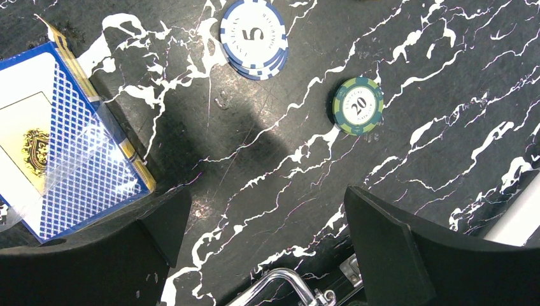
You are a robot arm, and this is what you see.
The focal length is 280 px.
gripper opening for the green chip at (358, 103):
40 mm
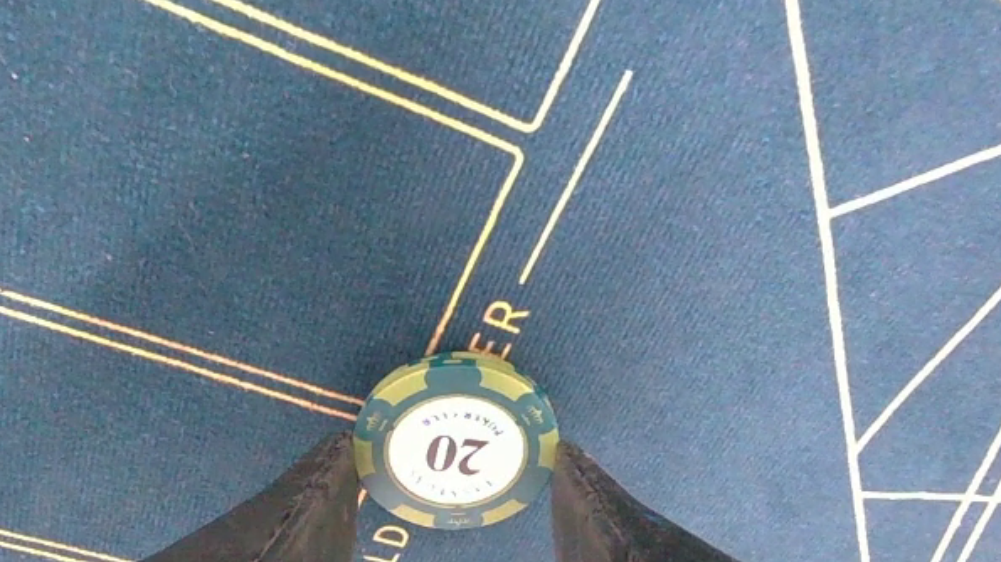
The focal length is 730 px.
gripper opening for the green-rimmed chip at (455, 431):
39 mm
